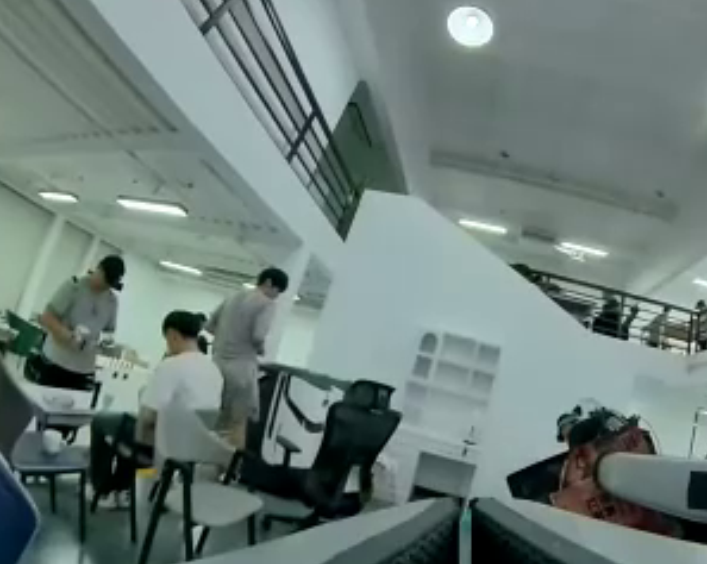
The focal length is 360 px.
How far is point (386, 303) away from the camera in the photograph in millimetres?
4811

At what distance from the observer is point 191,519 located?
133.3 centimetres

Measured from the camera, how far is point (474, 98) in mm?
5811

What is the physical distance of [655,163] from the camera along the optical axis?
4.91 metres

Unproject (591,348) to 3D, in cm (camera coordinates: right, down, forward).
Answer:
(314.6, 85.9, 404.0)

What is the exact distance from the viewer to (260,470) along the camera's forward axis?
2936 mm

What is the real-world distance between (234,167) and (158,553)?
2785 millimetres

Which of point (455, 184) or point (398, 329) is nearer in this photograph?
point (398, 329)

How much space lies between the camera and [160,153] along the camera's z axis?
3608 mm

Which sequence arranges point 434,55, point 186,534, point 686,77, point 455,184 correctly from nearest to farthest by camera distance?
1. point 186,534
2. point 686,77
3. point 434,55
4. point 455,184

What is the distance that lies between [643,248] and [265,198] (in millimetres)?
8623

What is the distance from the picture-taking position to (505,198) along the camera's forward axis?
25.990 ft

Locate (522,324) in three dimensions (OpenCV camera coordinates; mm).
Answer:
(2154, 533, 4258)

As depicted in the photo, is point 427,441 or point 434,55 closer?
point 427,441

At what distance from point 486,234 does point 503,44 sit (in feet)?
17.72

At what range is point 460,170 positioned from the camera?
7707mm

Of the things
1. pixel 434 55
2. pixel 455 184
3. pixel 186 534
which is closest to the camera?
pixel 186 534

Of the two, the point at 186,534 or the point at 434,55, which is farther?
the point at 434,55

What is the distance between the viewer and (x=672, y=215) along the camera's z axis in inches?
222.90

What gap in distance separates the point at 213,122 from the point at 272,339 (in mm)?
2305

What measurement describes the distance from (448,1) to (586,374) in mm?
5595

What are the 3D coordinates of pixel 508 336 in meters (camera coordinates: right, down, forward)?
(1.940, 0.684, 4.233)

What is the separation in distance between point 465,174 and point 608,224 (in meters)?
3.58
